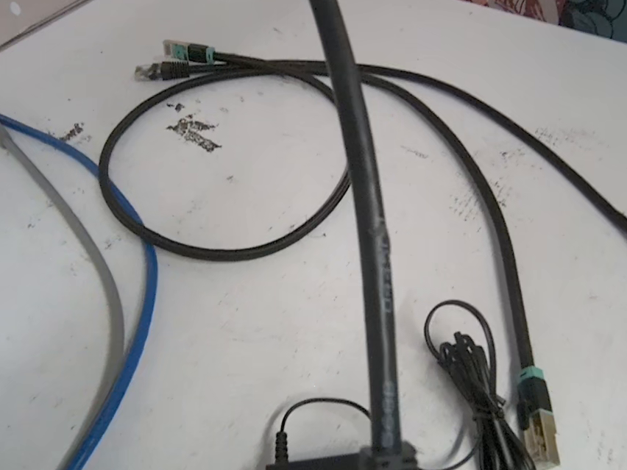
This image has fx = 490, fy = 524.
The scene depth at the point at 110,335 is 0.26 metres.
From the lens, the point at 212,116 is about 0.38 metres away.
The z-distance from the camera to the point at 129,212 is 0.32 metres.
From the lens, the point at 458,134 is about 0.36 metres away.
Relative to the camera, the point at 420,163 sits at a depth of 0.34 metres.
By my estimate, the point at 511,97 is 0.39 metres from the camera.
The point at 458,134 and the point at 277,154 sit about 0.13 metres from each other.
